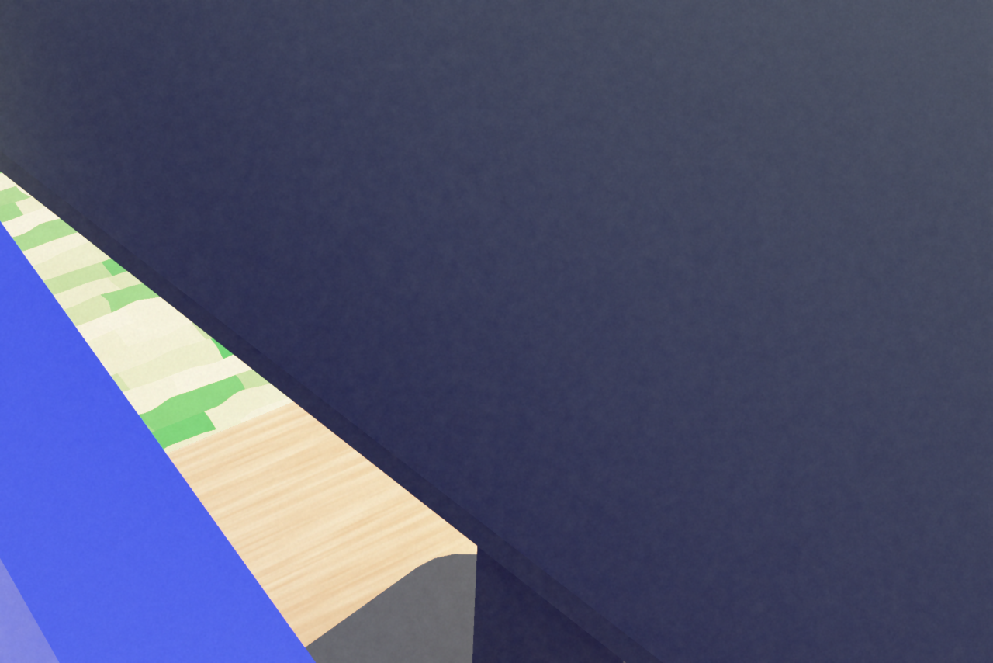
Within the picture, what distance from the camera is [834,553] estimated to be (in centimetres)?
31.6

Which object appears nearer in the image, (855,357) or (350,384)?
(855,357)

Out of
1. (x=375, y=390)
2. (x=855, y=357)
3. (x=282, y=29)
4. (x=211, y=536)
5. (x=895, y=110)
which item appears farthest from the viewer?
(x=375, y=390)

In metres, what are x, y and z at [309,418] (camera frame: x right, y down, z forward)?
(-0.079, 0.037, 0.663)

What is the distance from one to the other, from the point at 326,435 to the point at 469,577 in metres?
0.10

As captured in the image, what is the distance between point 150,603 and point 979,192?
157 mm

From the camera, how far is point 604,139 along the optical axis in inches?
12.19

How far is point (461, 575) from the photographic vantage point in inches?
23.12

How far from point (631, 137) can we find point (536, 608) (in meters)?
0.17

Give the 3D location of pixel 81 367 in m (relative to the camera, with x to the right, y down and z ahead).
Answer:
(-0.047, 0.004, 0.176)

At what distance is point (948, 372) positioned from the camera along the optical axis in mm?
273

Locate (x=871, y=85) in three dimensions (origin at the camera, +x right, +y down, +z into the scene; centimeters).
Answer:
(6.2, -4.0, 25.7)

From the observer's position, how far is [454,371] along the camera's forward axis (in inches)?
15.30

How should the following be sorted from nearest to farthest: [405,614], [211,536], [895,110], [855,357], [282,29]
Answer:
[211,536]
[895,110]
[855,357]
[282,29]
[405,614]

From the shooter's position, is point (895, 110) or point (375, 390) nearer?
point (895, 110)

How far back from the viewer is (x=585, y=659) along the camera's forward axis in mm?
426

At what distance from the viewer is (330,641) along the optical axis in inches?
22.11

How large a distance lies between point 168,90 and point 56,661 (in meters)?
0.30

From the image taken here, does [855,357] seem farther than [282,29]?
No

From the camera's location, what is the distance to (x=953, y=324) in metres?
0.27

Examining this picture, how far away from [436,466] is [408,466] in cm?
1.5

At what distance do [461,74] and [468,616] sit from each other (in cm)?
28.8

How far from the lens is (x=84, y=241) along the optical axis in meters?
2.23
